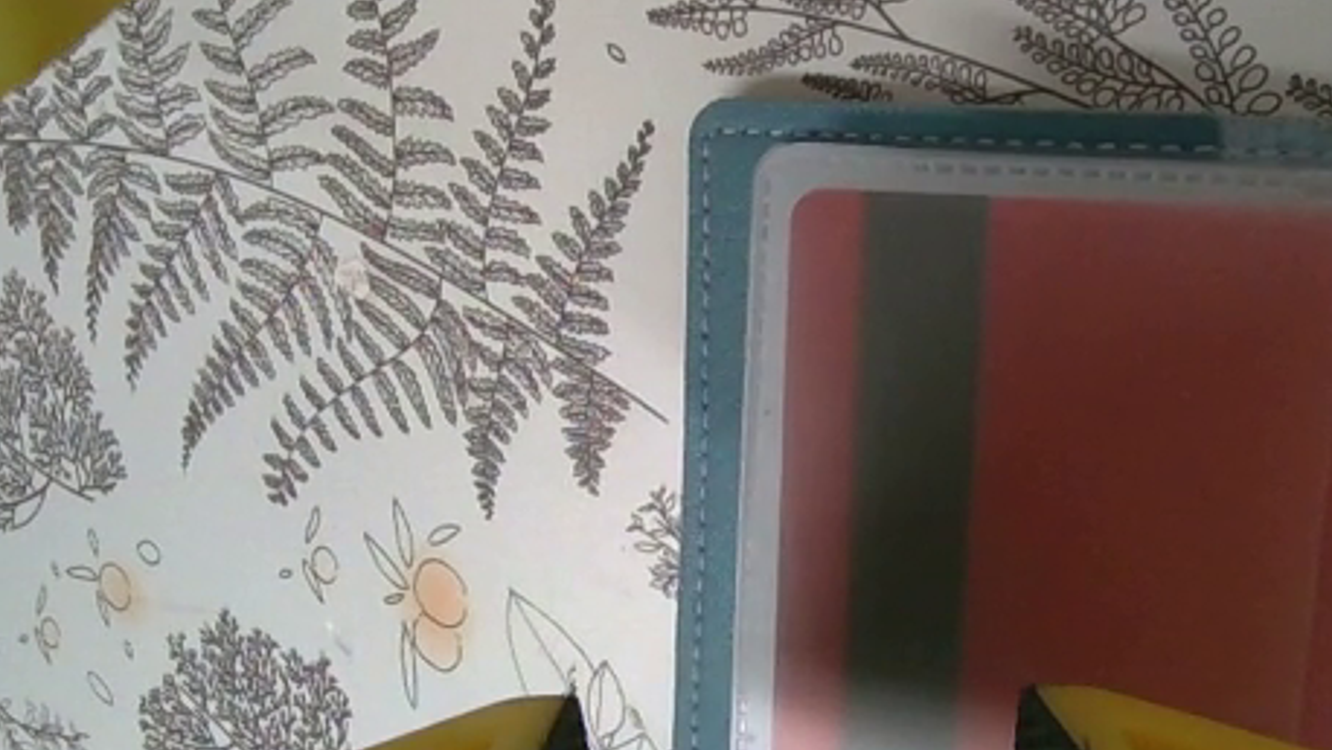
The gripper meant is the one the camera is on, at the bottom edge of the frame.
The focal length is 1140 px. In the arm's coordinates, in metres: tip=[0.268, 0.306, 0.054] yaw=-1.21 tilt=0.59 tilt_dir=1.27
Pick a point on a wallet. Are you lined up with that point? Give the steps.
Wallet: pixel (1278, 428)
Going straight down, the gripper lands at: (928, 630)
Error right in the picture ≈ 0.032 m
Error up in the picture ≈ 0.023 m
Picture right, in the arm's axes = (cos(yaw), sin(yaw)) = (cos(-1.21), sin(-1.21)) = (0.353, -0.936)
Picture up, in the arm's axes = (-sin(yaw), cos(yaw)) = (0.936, 0.353)
Move = error right · picture right + error up · picture up = 0.032 · (0.353, -0.936) + 0.023 · (0.936, 0.353) = (0.033, -0.022) m
Goal = tip + move = (0.268, 0.306) + (0.033, -0.022) = (0.301, 0.284) m
Length of the move = √(0.033² + (-0.022)²) = 0.040 m
Lined up (within 0.02 m)? 0.040 ≥ 0.02, so no
